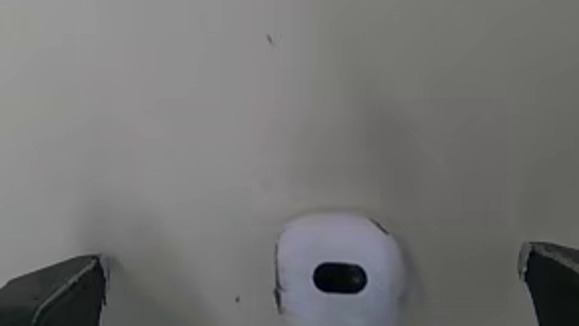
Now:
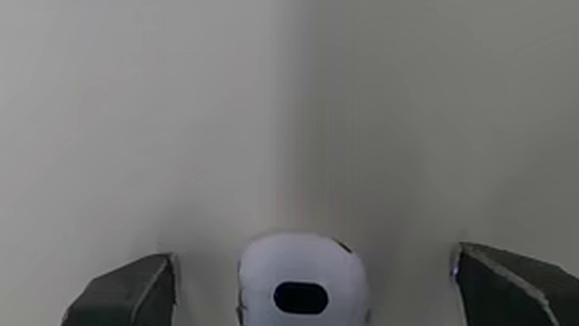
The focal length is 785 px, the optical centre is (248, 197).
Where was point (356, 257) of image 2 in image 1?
moved
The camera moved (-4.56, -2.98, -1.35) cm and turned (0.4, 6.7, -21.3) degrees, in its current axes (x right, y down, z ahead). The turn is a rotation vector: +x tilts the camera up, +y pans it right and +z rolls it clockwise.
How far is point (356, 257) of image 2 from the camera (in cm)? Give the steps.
In image 1: it moved, so can't triangulate
Depth by eye ≈ 10.5 cm
